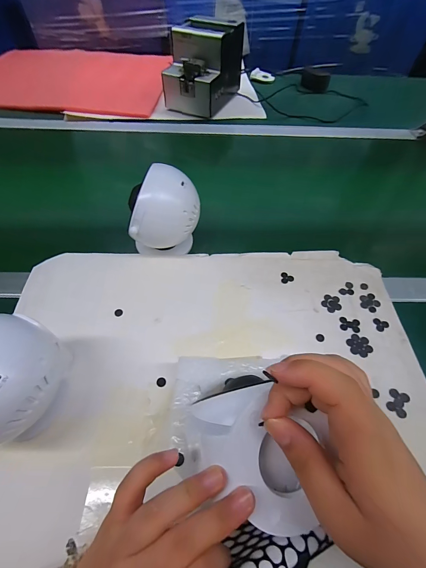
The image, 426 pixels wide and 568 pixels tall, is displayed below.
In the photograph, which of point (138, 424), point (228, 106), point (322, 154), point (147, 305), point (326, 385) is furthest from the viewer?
point (322, 154)

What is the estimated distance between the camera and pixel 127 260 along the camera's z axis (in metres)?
0.391

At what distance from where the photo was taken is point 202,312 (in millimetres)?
369

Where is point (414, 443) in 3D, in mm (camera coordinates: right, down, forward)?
(207, 163, 291)

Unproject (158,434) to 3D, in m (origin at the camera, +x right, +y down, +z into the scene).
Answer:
(-0.054, 0.149, 0.282)

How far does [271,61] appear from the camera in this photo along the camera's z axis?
0.932m

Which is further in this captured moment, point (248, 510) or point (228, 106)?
point (228, 106)

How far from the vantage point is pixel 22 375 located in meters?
0.221

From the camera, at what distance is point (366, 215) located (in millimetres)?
995

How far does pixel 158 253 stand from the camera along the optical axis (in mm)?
432

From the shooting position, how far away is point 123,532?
16.5 cm

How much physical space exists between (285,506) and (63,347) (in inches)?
10.80

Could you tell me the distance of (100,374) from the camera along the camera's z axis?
32.2 cm

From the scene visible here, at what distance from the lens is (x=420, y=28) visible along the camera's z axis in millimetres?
853

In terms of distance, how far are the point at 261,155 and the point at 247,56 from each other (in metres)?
0.304

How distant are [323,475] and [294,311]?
247 millimetres

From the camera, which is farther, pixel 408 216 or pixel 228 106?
pixel 408 216

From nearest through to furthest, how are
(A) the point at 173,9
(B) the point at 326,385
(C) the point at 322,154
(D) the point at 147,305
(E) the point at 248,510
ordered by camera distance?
(B) the point at 326,385 → (E) the point at 248,510 → (D) the point at 147,305 → (A) the point at 173,9 → (C) the point at 322,154

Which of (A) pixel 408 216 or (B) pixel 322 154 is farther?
(B) pixel 322 154

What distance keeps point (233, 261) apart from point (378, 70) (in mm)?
1019

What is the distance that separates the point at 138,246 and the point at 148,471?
1.024 feet

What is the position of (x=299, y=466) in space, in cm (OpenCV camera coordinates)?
(4.6, 9.8, 15.2)

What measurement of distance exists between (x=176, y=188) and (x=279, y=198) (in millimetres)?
910
